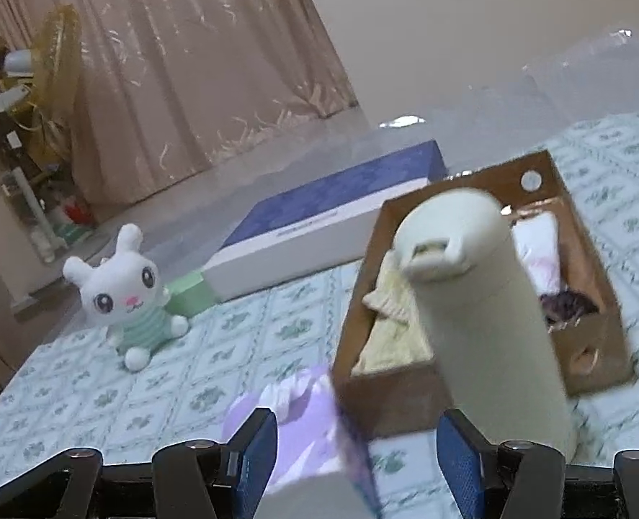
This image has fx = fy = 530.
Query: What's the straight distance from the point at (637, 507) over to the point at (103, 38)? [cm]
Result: 255.7
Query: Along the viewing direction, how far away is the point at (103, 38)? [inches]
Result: 85.0
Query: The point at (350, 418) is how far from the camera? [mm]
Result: 394
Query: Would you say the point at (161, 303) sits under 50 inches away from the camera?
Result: Yes
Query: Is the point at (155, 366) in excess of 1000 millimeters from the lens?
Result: No
